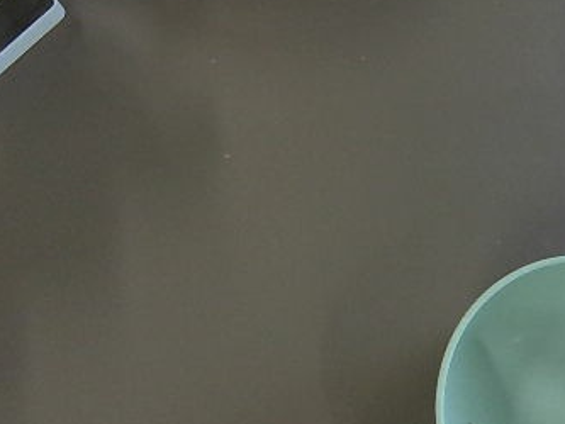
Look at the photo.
the depth at the spot at pixel x=128, y=56?
A: 1526 mm
B: 423 mm
C: 803 mm
D: 222 mm
B

What's the camera's distance to the spot at pixel x=326, y=53?
A: 121 mm
B: 183 mm
C: 419 mm
D: 277 mm
C

I'd like the distance from the camera to the spot at pixel x=133, y=270.
A: 405 mm
B: 193 mm
C: 44 mm
D: 92 mm
A

How far is the spot at pixel x=514, y=224 from me, looking through this camera?
A: 401 mm
B: 1538 mm
C: 785 mm
D: 205 mm
A

In this picture, how far from the camera is the spot at pixel x=195, y=211?
A: 408 mm
B: 192 mm
A

